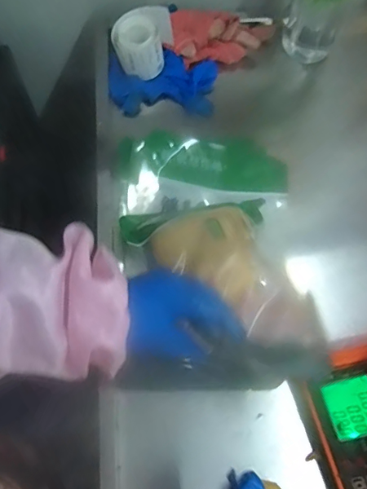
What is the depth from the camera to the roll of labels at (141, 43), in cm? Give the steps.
Opposite edges: (143, 6), (143, 81)
True size across the line of sight ≈ 10.8 cm
Apparent size = 81 − 6 = 75 px
Focal length ≈ 480 px
Depth = focal length × true size / apparent size = 480 × 10.8 / 75 = 69.1 cm
